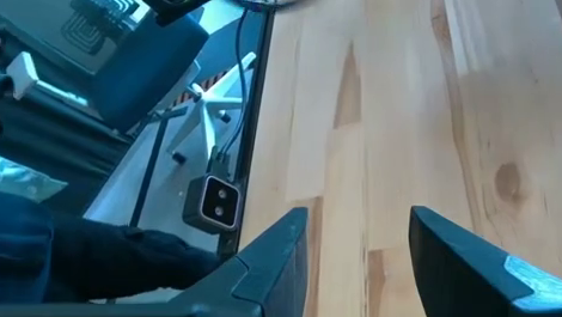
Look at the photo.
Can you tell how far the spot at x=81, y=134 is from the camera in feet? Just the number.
7.1
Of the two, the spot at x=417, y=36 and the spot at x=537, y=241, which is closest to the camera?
spot at x=537, y=241
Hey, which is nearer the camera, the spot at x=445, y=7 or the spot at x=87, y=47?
spot at x=445, y=7
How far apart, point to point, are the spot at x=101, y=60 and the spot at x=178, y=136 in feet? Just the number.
1.7
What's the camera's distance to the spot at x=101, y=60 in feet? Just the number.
5.7
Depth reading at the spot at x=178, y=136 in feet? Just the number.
6.8
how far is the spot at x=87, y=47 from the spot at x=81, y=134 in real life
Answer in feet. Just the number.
2.1
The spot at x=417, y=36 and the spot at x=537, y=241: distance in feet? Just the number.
0.7
